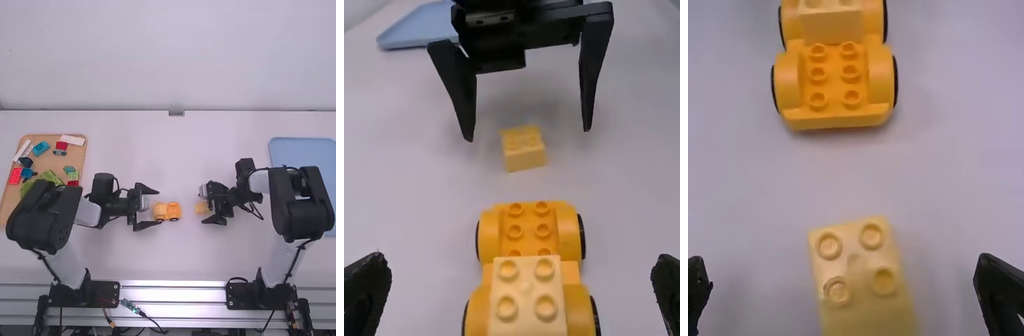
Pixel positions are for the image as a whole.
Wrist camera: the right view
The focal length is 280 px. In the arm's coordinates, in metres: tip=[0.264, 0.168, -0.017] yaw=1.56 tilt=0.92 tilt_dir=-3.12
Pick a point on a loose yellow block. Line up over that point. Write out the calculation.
Loose yellow block: pixel (856, 265)
Where the gripper would land: (841, 273)
Error right in the image: about 0.005 m
Error up in the image: about 0.003 m
Image right, in the arm's axes = (cos(yaw), sin(yaw)) = (cos(1.56), sin(1.56)) = (0.011, 1.000)
Image up, in the arm's axes = (-sin(yaw), cos(yaw)) = (-1.000, 0.011)
Move = error right * image right + error up * image up = 0.005 * (0.011, 1.000) + 0.003 * (-1.000, 0.011) = (-0.003, 0.005) m
New position = tip + move = (0.264, 0.168) + (-0.003, 0.005) = (0.261, 0.173) m
Length of the move = sqrt((-0.003)^2 + 0.005^2) = 0.006 m
Lined up already (within 0.02 m)? 0.006 < 0.02, so yes
